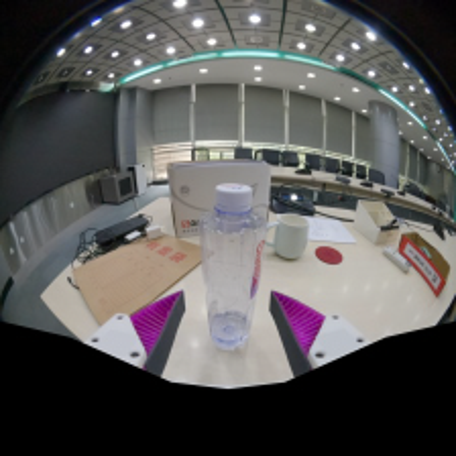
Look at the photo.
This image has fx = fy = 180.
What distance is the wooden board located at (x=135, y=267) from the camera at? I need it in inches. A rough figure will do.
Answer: 16 in or so.
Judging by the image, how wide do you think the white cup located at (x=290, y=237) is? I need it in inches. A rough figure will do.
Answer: It measures about 3 in.
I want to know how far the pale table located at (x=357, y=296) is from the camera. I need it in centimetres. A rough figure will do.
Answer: It's 30 cm away.
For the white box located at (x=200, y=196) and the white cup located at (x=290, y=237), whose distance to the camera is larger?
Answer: The white box lies farther out.
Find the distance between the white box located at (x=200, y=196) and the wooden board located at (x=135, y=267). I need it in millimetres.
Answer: My estimate is 269 mm.
